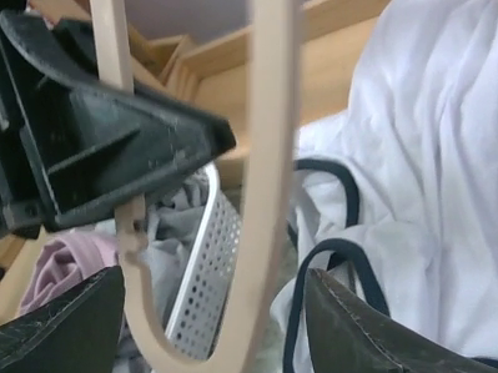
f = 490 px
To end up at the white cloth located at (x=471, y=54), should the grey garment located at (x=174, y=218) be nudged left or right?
Right
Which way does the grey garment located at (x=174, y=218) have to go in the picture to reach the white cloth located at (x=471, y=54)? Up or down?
Up
